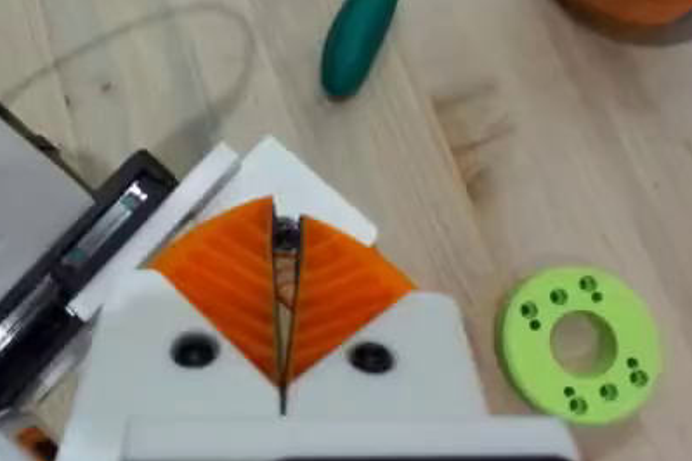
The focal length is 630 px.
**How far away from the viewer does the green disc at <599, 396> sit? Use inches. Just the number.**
14.1

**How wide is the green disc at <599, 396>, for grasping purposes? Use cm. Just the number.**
9.0

